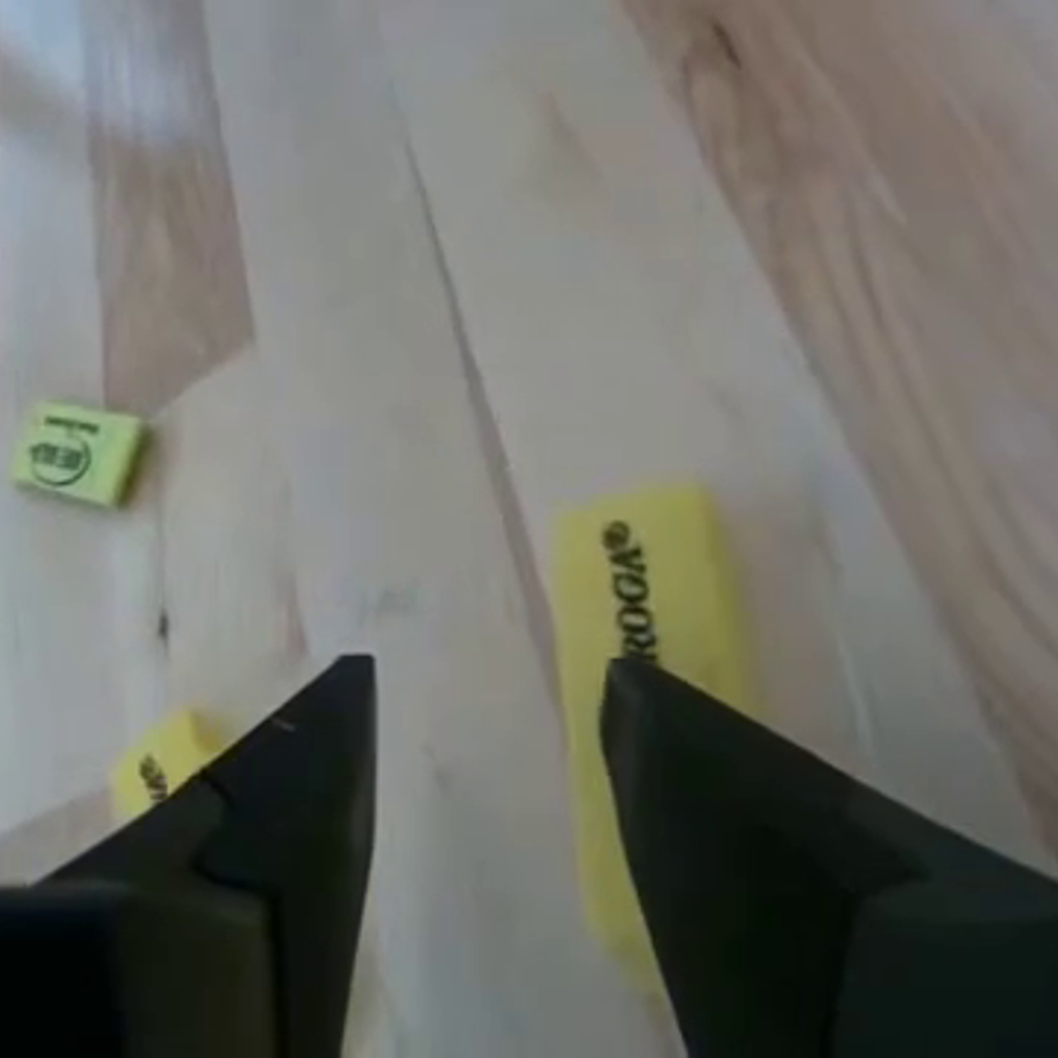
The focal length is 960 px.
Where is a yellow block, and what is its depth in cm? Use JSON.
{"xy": [80, 451], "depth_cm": 20.7}
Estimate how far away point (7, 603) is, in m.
0.220
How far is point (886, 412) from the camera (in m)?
0.115
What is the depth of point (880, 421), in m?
0.115
